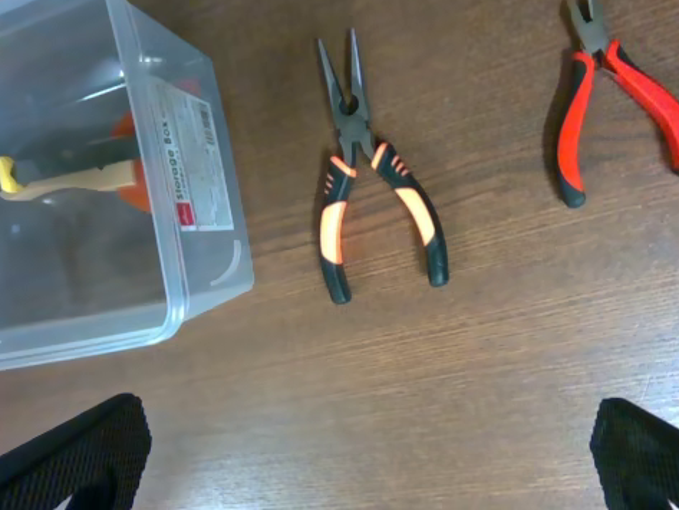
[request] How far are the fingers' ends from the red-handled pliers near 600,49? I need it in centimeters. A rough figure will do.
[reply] Around 24 cm to the red-handled pliers near 600,49.
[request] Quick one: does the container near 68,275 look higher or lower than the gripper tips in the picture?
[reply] In the picture, the container near 68,275 appears higher than the gripper tips.
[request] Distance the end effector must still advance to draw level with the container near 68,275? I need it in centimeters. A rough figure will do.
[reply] Something like 25 cm.
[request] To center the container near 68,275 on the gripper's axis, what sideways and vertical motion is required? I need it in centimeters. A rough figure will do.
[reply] In the end effector's frame, pointing the fingers straight at the container near 68,275 calls for a shift of 24 cm left and 10 cm down.
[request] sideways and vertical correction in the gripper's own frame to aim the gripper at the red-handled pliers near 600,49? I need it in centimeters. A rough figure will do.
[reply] It's 12 cm right and 7 cm up in the gripper's frame.
